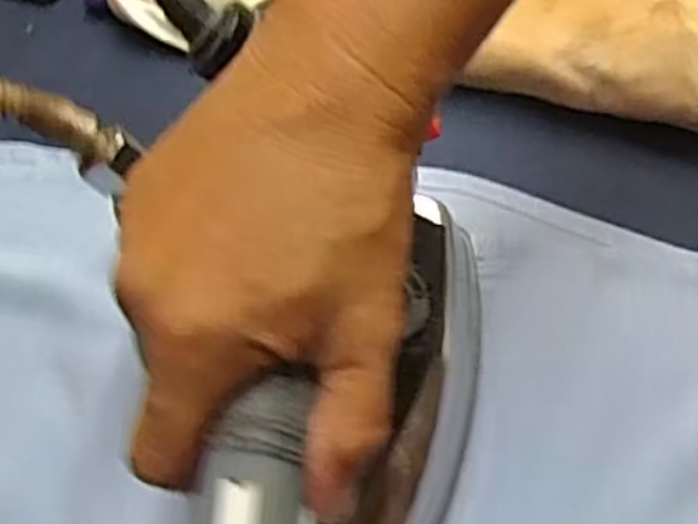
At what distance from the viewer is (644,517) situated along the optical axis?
320 mm

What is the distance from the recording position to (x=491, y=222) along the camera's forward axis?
0.39 metres

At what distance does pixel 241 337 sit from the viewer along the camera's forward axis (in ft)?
0.68

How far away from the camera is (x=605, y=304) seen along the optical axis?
1.215 feet

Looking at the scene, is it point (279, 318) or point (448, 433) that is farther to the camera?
point (448, 433)

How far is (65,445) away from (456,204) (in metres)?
0.19

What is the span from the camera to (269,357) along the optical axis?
21.2 cm

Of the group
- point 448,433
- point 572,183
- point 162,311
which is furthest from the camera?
point 572,183

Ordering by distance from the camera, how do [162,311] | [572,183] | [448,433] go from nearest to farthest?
[162,311] < [448,433] < [572,183]

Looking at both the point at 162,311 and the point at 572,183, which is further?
the point at 572,183

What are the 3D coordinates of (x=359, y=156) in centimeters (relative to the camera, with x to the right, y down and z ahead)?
(0.3, -2.5, 21.4)

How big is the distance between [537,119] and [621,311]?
10.6cm

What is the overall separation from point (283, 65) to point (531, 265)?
7.66 inches

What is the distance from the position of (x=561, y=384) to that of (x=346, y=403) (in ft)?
0.51

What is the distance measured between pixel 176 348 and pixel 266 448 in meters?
0.03

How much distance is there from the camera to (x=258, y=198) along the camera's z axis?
211 mm

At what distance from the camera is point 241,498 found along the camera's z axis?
0.21 metres

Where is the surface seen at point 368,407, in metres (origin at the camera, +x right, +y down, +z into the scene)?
(0.005, 0.035, 0.219)

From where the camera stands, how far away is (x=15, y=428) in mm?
351

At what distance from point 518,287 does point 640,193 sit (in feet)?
0.24

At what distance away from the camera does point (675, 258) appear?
379mm

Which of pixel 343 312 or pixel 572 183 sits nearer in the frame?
pixel 343 312

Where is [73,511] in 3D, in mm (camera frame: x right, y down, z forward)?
(-102, 92, 331)
